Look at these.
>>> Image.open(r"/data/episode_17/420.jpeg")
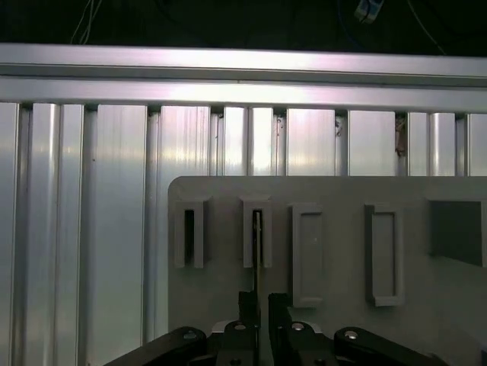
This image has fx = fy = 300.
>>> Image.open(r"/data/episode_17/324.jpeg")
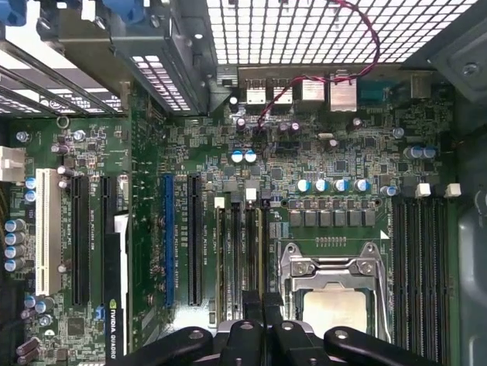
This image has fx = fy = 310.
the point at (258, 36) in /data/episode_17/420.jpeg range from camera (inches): 41.0
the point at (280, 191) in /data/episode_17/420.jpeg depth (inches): 7.2
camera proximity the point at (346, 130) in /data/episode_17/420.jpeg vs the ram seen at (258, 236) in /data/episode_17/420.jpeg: ram seen at (258, 236) in /data/episode_17/420.jpeg
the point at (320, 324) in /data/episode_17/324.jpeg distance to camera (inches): 8.1
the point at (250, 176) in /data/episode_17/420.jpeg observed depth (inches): 7.2
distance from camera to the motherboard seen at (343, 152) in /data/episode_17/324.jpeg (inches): 8.6
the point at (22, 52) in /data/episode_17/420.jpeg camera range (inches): 7.3
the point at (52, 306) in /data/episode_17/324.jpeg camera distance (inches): 8.4
